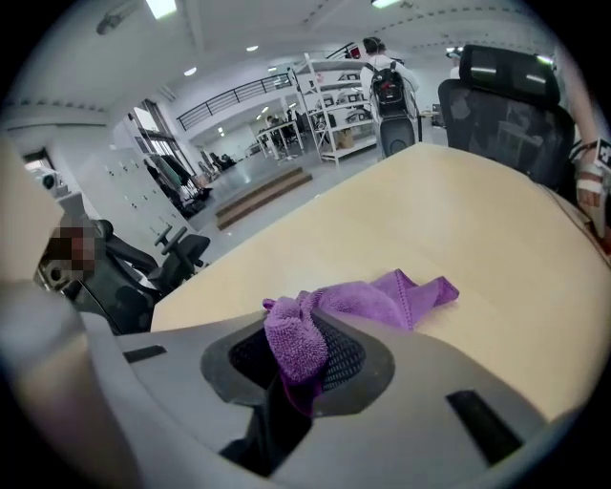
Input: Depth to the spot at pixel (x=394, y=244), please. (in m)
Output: 0.175
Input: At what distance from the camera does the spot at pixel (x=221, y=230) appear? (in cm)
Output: 221.9
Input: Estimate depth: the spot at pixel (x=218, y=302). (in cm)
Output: 20.5
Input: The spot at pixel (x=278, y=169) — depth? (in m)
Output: 2.858
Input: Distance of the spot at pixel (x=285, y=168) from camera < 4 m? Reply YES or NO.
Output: YES.
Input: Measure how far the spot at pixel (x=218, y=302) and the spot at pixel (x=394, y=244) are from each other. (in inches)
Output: 11.0
